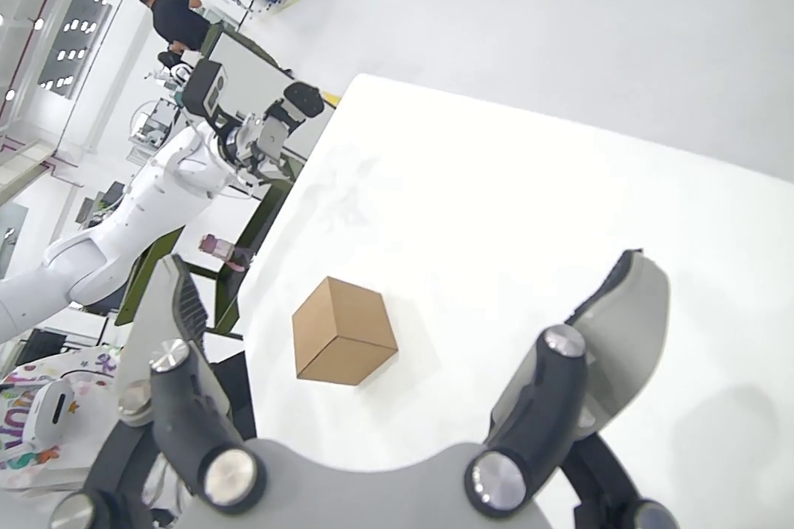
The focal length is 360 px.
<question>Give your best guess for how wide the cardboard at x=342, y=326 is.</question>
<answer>roughly 11.3 cm</answer>
